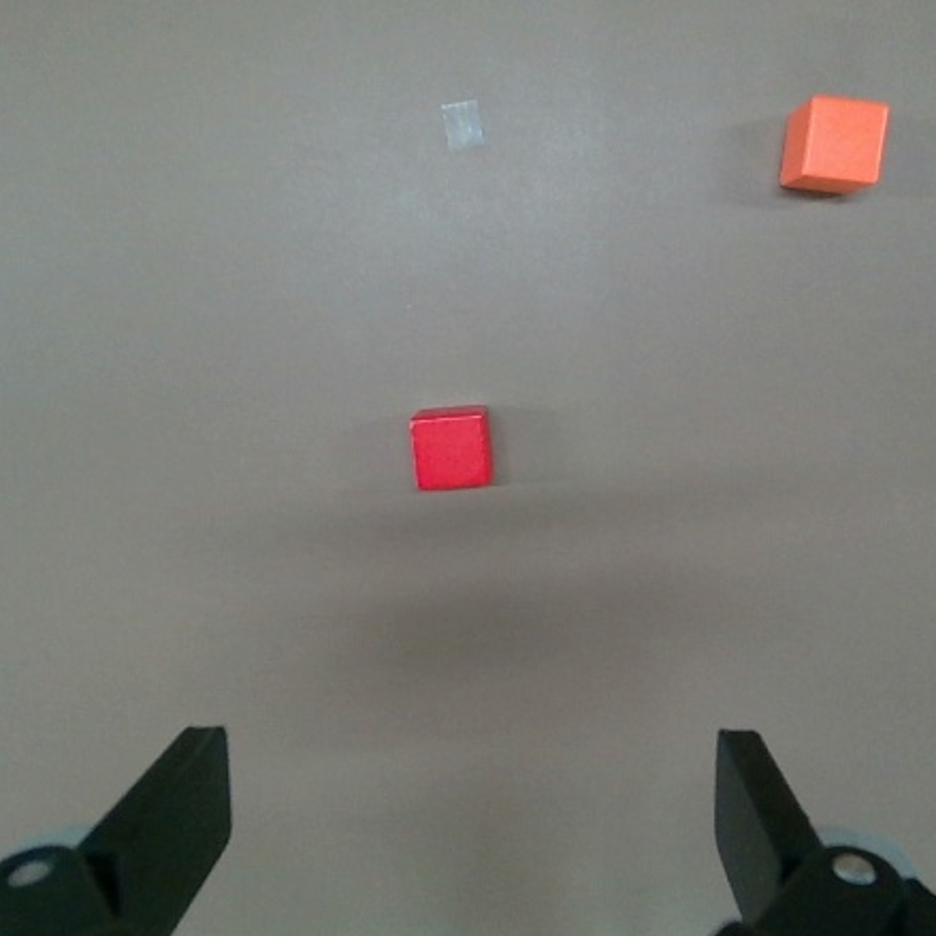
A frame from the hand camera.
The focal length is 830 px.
### How wide does the hand have to open to take the block at 834,133?
Options: 2.4 inches | 0.7 inches | 1.3 inches | 4.4 inches
2.4 inches

### Estimate how far from the lens the block at 834,133 is.
Options: 12.1 inches | 20.4 inches
20.4 inches

